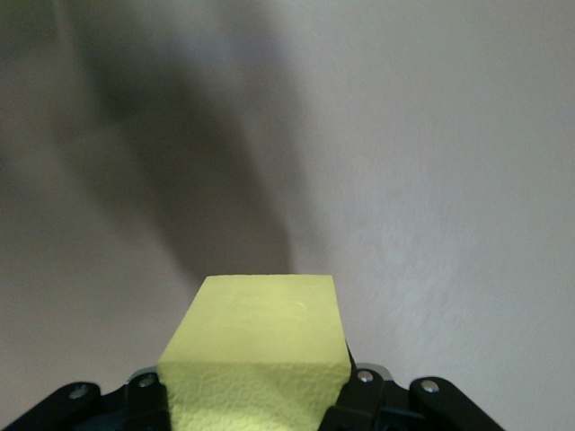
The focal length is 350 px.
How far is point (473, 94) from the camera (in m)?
0.206
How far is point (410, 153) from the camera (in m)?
0.213
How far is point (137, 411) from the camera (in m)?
0.093
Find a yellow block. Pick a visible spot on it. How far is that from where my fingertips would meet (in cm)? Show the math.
Where the fingertips would meet: pixel (266, 343), depth ≈ 16.4 cm
Yellow block: pixel (254, 359), depth ≈ 10.7 cm
Forward = object depth - fingertip depth = 10.7 - 16.4 = -5.7 cm
Right of the fingertips ≈ 0.0 cm
Down from the fingertips ≈ -1.5 cm
Total distance = √(forward² + right² + down²) = √((-5.7)² + 0.0² + (-1.5)²) = 5.9 cm
